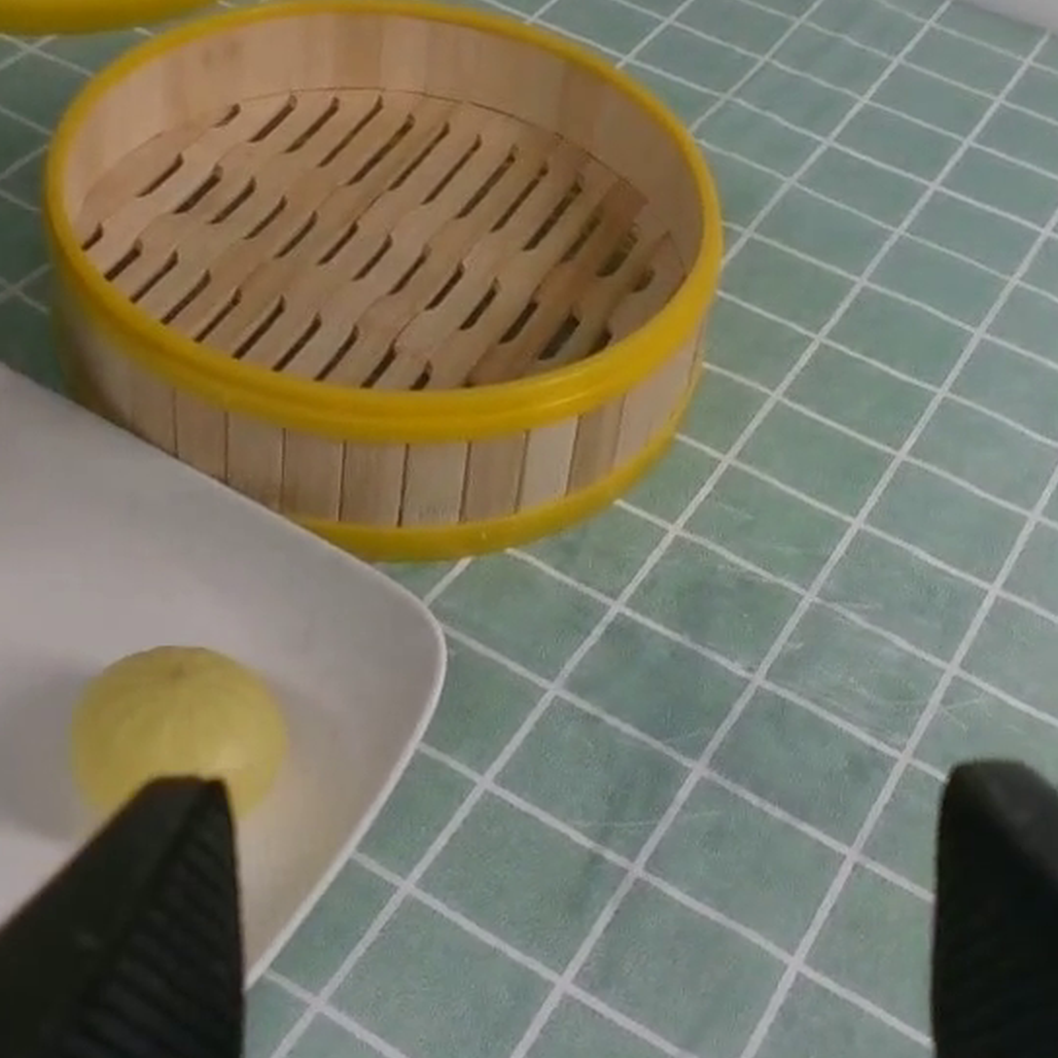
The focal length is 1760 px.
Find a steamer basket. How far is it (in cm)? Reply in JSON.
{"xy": [386, 205], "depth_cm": 64.2}
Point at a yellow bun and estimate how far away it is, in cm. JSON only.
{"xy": [177, 716], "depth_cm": 45.0}
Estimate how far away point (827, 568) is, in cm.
57.3
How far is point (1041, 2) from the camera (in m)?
0.83
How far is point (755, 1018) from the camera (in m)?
0.46
